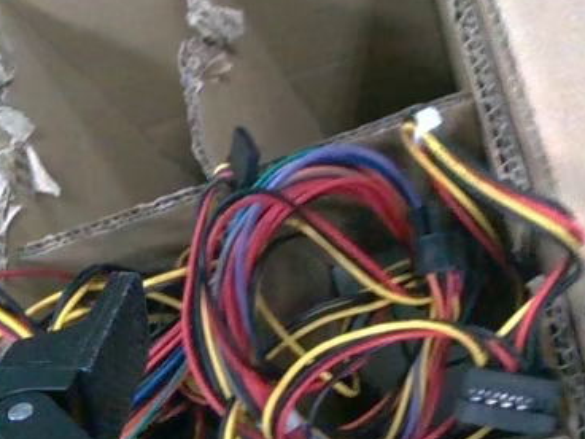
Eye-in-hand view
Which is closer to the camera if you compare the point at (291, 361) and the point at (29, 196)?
the point at (291, 361)
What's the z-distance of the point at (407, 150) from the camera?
approximately 18.6 cm
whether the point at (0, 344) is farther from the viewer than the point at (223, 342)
yes
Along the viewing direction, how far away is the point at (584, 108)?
approximately 17.1 cm
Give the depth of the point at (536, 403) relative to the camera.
approximately 15.7 cm
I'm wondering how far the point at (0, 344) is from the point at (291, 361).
approximately 9.6 cm
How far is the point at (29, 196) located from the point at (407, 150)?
approximately 13.7 cm
